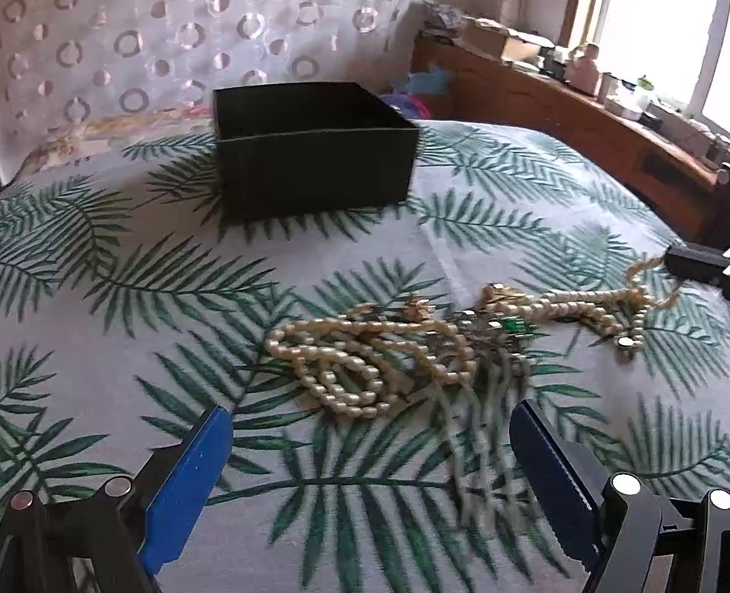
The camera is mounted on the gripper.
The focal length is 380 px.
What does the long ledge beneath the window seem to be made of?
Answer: Brown wood
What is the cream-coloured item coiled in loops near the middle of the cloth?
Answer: It is a beaded necklace that looks like pearls.
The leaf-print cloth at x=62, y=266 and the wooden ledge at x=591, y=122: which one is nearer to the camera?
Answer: The leaf-print cloth.
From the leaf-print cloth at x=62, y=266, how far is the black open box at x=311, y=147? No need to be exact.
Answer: 0.17 m.
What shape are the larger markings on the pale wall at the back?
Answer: They are round rings.
